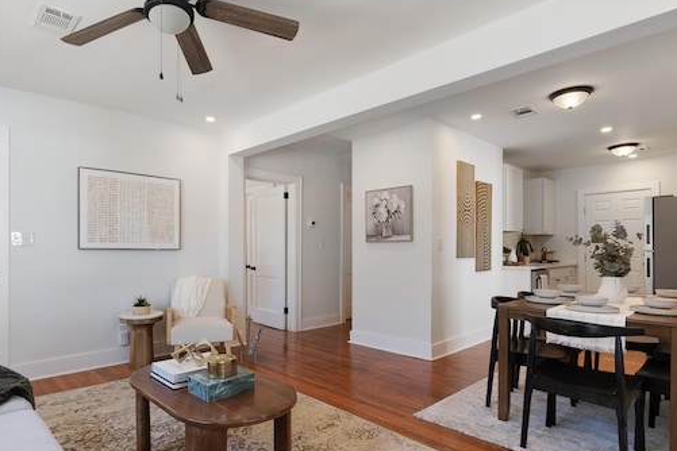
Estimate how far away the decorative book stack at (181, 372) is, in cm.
206.1
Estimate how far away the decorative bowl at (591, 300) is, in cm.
244.5
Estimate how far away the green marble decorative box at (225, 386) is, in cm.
188.8
